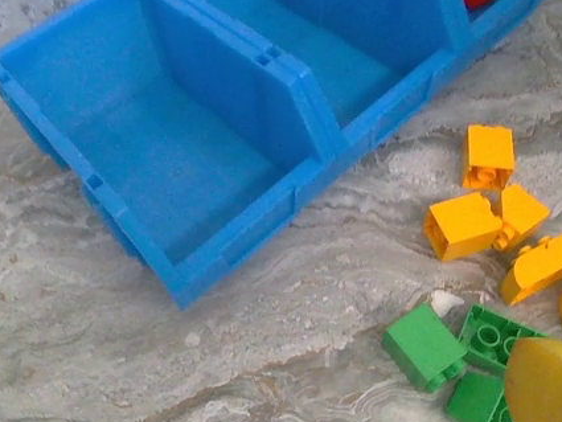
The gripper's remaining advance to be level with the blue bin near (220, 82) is 35 cm.
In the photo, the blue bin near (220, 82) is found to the left of the gripper.
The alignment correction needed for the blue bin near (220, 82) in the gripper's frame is 2 cm left and 4 cm down.
